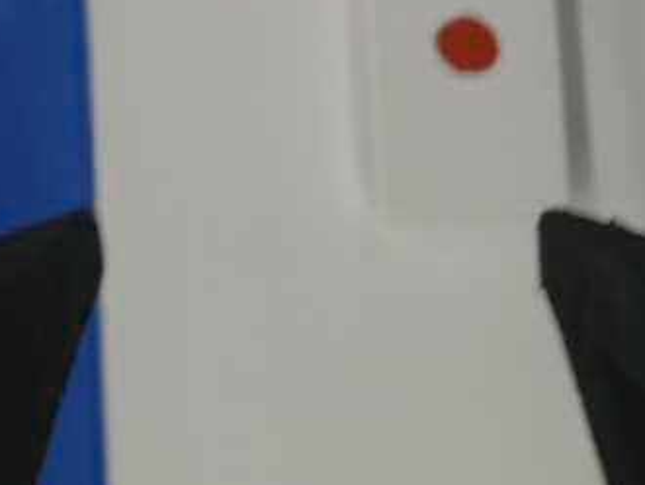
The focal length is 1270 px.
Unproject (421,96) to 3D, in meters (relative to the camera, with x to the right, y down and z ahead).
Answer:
(0.030, -0.044, 0.379)

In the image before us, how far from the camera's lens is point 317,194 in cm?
37.5

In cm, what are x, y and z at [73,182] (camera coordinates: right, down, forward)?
(-7.2, -1.7, 37.0)

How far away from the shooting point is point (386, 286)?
0.37 m

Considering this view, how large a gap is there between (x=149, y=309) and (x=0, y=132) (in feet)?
0.22

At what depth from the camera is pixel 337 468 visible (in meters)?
0.37

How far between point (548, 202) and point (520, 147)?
1.8cm

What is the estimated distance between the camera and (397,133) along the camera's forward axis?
37.8 cm

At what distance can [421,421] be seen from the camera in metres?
0.37

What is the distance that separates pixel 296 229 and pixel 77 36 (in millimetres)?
87

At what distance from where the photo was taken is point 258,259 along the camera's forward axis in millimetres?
373

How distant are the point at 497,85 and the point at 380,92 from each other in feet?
0.12

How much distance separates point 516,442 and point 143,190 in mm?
131

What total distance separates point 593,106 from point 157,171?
132mm

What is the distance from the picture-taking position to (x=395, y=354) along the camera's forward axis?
1.217 ft

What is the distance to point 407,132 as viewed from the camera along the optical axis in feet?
1.24

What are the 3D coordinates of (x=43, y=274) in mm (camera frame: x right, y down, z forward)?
(-29, 3, 132)

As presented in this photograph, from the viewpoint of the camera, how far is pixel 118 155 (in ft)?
1.23
